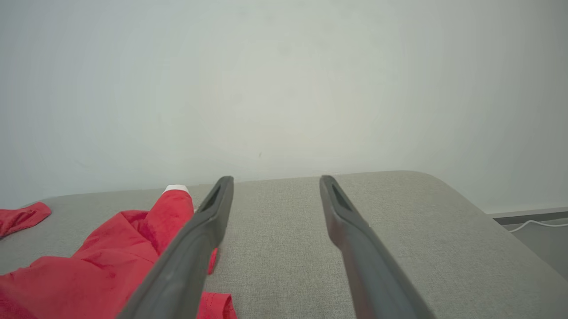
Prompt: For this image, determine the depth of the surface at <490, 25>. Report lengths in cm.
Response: 49.5 centimetres from the camera.

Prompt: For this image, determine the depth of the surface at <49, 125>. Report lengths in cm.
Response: 60.6 centimetres from the camera.

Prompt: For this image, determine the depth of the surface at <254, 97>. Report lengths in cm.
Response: 57.2 centimetres from the camera.

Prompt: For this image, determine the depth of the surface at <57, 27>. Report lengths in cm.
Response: 50.6 centimetres from the camera.

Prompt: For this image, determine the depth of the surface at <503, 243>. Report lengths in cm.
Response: 30.2 centimetres from the camera.

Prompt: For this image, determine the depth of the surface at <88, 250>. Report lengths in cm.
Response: 27.7 centimetres from the camera.

